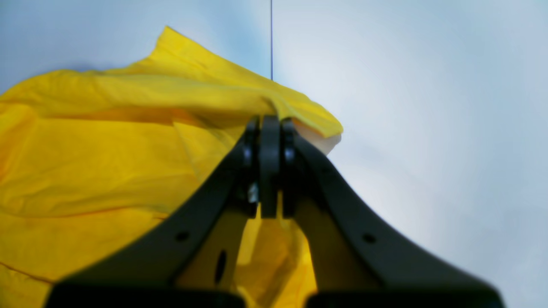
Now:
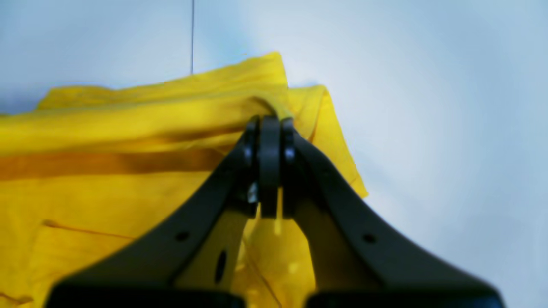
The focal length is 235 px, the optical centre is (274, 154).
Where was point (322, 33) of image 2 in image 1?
[394, 42]
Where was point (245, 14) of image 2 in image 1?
[319, 28]
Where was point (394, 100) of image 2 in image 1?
[467, 105]
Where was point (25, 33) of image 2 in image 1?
[125, 55]
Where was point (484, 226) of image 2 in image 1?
out of view
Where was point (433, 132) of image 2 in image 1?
[507, 136]
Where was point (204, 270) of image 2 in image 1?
on the gripper
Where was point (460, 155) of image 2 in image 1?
[535, 158]
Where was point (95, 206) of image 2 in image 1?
hidden
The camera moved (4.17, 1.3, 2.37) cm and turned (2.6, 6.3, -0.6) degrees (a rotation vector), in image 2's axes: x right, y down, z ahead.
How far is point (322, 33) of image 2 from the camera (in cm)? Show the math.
Same point in image 1: (394, 42)
Lens distortion: small
With the camera's turn undone = (394, 42) rotated by (-2.6, -6.3, 0.6) degrees = (362, 61)
Parallax in x = 362 − 322 = 40 px
Pixels from centre = 362 − 274 = 88 px
Depth = (focal length × move right − pixels from centre × move ahead) ÷ parallax = (235 × 4.17 − 88 × 2.37) ÷ 40 = (979.95 − 208.56) ÷ 40 = 771.39 ÷ 40 = 19.3 cm
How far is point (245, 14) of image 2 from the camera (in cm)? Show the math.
Same point in image 1: (319, 28)
Lens distortion: small
With the camera's turn undone = (319, 28) rotated by (-2.6, -6.3, 0.6) degrees = (293, 43)
Parallax in x = 293 − 245 = 48 px
Pixels from centre = 293 − 274 = 19 px
Depth = (focal length × move right − pixels from centre × move ahead) ÷ parallax = (235 × 4.17 − 19 × 2.37) ÷ 48 = (979.95 − 45.03) ÷ 48 = 934.92 ÷ 48 = 19.5 cm
